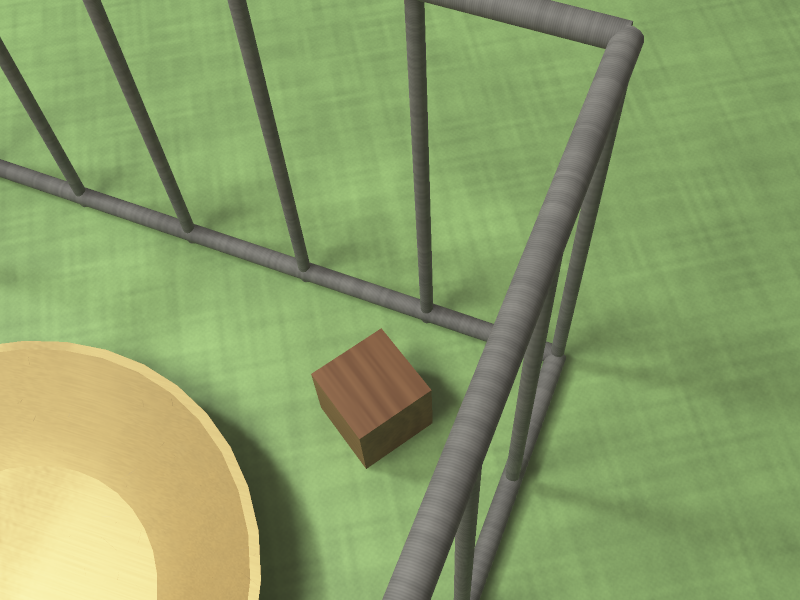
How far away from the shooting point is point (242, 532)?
275 millimetres

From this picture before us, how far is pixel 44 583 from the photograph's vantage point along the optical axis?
0.289m

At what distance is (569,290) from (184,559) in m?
0.139

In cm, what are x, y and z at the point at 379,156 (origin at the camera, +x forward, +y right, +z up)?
(36.8, -0.8, 5.5)

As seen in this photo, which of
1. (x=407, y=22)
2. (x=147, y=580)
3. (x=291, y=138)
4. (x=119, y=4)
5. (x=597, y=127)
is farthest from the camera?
(x=119, y=4)

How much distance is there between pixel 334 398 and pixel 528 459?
6.4cm

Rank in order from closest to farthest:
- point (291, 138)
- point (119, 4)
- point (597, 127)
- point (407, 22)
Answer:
point (597, 127) → point (407, 22) → point (291, 138) → point (119, 4)

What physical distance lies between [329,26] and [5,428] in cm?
20.7

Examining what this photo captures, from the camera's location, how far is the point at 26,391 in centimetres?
30.7

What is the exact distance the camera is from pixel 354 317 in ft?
1.096

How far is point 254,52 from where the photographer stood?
9.55 inches

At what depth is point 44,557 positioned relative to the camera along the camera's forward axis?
0.963 feet

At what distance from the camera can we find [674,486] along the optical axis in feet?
0.983

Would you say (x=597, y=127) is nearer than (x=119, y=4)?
Yes

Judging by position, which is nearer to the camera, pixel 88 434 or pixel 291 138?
pixel 88 434

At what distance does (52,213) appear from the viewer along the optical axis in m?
0.362

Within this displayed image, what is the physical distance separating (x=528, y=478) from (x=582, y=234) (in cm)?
9.0

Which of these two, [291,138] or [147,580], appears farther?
[291,138]

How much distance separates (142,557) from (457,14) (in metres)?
0.249

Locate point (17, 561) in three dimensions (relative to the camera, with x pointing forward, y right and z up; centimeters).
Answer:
(29.3, -11.7, -8.0)

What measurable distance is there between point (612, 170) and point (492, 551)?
0.153 meters

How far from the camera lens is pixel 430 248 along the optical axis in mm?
292

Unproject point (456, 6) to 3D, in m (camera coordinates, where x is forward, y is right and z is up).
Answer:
(0.199, 0.012, 0.061)
